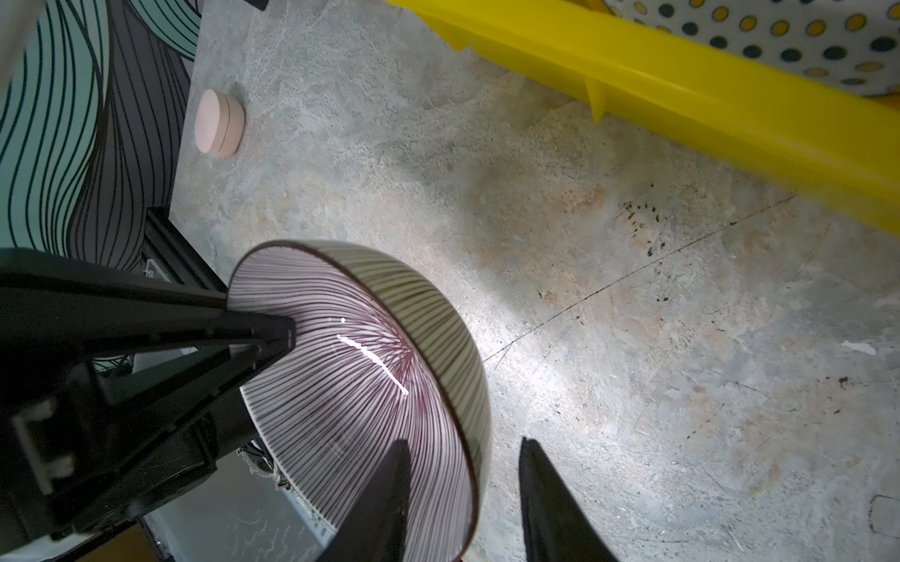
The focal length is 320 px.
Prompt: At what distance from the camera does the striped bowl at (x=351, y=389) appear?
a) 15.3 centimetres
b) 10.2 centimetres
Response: a) 15.3 centimetres

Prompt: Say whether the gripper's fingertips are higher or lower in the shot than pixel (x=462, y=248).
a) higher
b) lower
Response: b) lower

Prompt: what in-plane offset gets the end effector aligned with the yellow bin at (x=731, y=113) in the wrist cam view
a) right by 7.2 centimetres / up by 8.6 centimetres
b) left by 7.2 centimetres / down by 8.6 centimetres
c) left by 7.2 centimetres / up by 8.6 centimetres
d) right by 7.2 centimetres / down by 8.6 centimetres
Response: a) right by 7.2 centimetres / up by 8.6 centimetres

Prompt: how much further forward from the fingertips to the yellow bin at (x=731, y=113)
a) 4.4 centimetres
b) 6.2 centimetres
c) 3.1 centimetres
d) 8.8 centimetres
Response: c) 3.1 centimetres

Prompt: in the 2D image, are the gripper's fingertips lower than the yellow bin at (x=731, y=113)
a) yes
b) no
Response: a) yes

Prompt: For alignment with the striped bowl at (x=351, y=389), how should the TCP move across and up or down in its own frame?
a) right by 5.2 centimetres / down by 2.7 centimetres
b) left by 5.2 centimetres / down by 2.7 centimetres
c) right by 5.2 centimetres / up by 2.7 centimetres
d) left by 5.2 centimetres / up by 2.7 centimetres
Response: b) left by 5.2 centimetres / down by 2.7 centimetres

